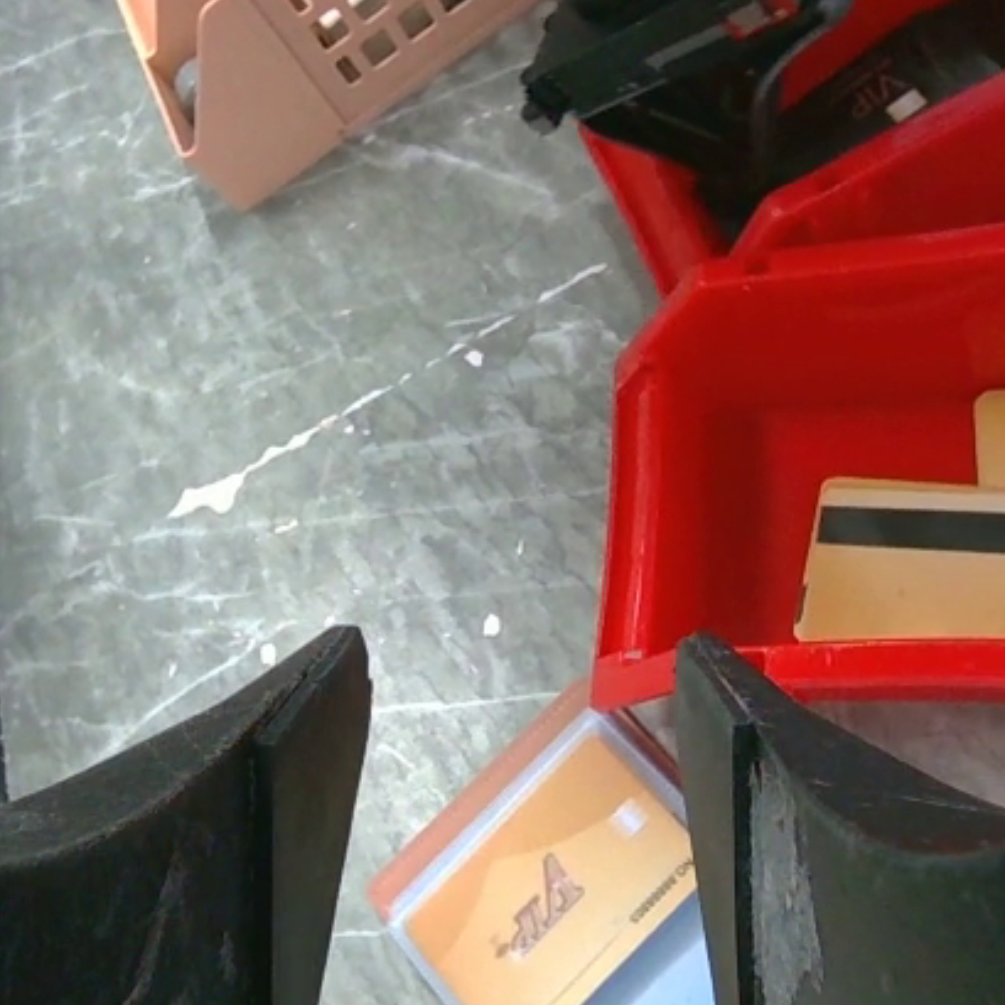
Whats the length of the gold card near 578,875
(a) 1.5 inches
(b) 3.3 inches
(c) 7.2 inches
(b)
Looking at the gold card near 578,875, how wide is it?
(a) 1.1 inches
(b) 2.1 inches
(b)
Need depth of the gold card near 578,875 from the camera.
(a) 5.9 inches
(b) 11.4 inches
(b)
